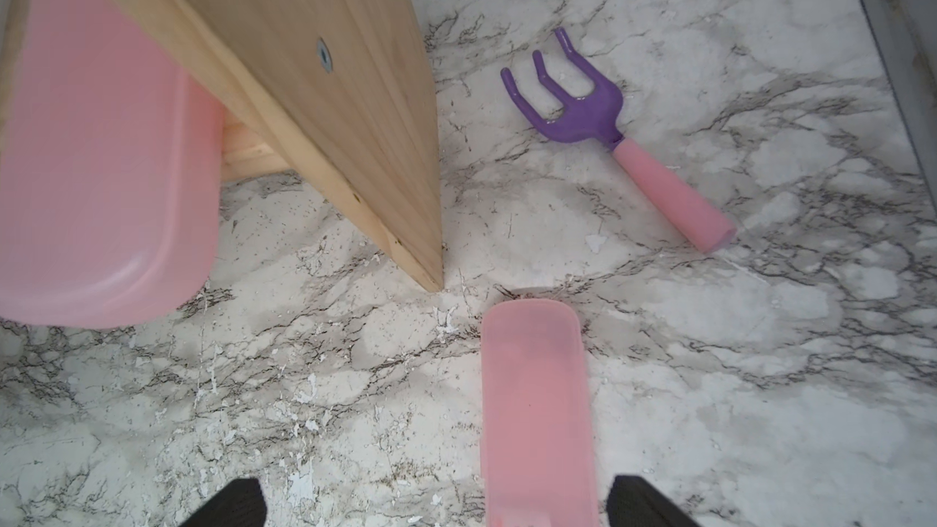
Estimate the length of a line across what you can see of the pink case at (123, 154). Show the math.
Actual size: about 7.3 cm
Opposite edges: (5, 134), (219, 171)
Size in pixels = sqrt((219 - 5)^2 + (171 - 134)^2) = 217 px
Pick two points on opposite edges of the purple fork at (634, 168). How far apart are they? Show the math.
Actual size: about 20.8 cm
Opposite edges: (534, 62), (711, 251)
Size in pixels = sqrt((711 - 534)^2 + (251 - 62)^2) = 259 px
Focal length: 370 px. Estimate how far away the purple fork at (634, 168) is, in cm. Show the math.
Depth = focal length * actual size / size in pixels = 370 * 20.8 / 259 = 29.7 cm
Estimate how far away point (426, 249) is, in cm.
26.9
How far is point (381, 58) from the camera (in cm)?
19.7
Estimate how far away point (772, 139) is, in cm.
28.5
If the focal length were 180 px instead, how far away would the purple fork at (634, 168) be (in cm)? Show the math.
Depth = focal length * actual size / size in pixels = 180 * 20.8 / 259 = 14.5 cm
